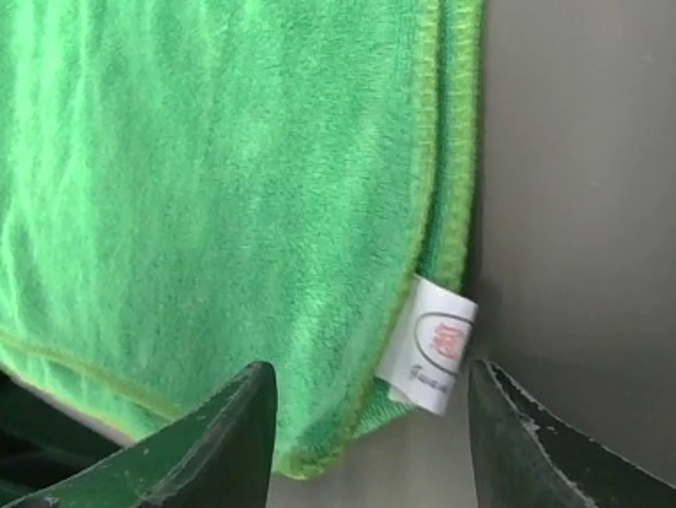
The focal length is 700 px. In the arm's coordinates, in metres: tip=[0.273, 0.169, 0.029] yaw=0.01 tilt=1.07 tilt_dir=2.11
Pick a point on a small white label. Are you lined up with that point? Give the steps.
Small white label: pixel (427, 347)
Spot straight below the gripper: (403, 371)
Error right in the image: about 0.007 m
Error up in the image: about 0.006 m
Image right, in the arm's axes = (cos(yaw), sin(yaw)) = (cos(0.01), sin(0.01)) = (1.000, 0.010)
Image up, in the arm's axes = (-sin(yaw), cos(yaw)) = (-0.010, 1.000)
Move = error right * image right + error up * image up = 0.007 * (1.000, 0.010) + 0.006 * (-0.010, 1.000) = (0.007, 0.006) m
New position = tip + move = (0.273, 0.169) + (0.007, 0.006) = (0.280, 0.175) m
Length of the move = sqrt(0.007^2 + 0.006^2) = 0.009 m
Lined up (within 0.02 m)? 0.009 < 0.02, so yes
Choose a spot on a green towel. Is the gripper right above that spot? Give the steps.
Green towel: pixel (222, 45)
Spot straight below the gripper: (403, 371)
Error right in the image: about -0.068 m
Error up in the image: about 0.088 m
Image right, in the arm's axes = (cos(yaw), sin(yaw)) = (cos(0.01), sin(0.01)) = (1.000, 0.010)
Image up, in the arm's axes = (-sin(yaw), cos(yaw)) = (-0.010, 1.000)
Move = error right * image right + error up * image up = -0.068 * (1.000, 0.010) + 0.088 * (-0.010, 1.000) = (-0.069, 0.087) m
New position = tip + move = (0.273, 0.169) + (-0.069, 0.087) = (0.204, 0.256) m
Length of the move = sqrt((-0.069)^2 + 0.087^2) = 0.111 m
Lined up (within 0.02 m)? 0.111 >= 0.02, so no
